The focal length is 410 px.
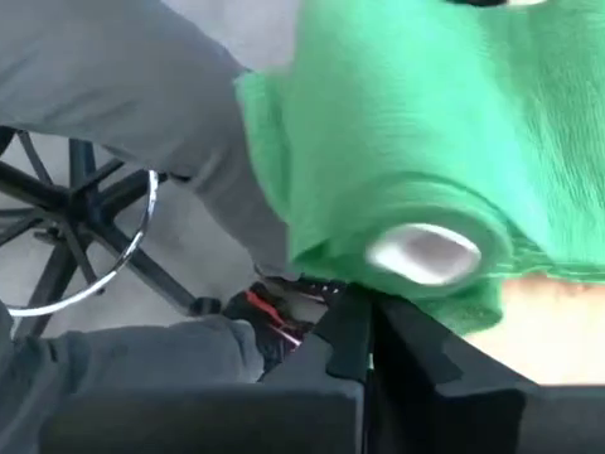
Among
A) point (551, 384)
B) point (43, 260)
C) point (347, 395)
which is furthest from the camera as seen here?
point (43, 260)

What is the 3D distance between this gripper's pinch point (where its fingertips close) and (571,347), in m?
0.06

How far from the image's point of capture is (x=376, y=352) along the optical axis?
0.296 ft

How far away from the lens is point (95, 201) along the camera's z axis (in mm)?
924

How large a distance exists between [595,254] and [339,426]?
0.319 ft

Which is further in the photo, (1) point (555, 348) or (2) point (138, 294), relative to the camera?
(2) point (138, 294)

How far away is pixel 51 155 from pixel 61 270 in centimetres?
32.8

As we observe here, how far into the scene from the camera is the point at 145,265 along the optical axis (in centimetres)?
89.5

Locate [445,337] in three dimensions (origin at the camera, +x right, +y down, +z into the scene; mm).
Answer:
(26, 20, 71)

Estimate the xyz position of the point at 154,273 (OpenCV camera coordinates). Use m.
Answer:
(-0.314, 0.098, 0.896)

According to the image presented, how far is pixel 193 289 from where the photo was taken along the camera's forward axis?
37.66 inches

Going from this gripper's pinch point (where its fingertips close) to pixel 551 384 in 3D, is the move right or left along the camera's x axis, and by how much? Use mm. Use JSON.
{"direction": "right", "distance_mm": 49}

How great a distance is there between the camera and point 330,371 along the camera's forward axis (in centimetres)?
6.2

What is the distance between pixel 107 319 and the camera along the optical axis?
958mm

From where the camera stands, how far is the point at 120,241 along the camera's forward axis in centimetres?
90.7

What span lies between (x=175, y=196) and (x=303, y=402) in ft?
3.46

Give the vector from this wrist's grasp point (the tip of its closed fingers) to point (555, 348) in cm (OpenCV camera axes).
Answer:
(5.2, 1.5, 0.1)

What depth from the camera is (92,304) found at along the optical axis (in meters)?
0.97

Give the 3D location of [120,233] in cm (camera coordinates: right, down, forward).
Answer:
(-39.5, 1.5, 91.9)

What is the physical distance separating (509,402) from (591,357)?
9.4 centimetres

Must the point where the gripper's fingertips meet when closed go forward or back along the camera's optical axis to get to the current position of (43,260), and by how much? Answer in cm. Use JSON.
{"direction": "forward", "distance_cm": 90.3}

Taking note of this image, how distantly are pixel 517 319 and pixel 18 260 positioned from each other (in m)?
1.18

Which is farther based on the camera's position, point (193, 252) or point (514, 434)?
point (193, 252)

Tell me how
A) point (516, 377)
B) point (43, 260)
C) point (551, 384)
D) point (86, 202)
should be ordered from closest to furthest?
point (516, 377) → point (551, 384) → point (86, 202) → point (43, 260)

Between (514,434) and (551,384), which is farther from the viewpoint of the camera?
(551,384)

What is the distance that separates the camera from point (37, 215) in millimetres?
891
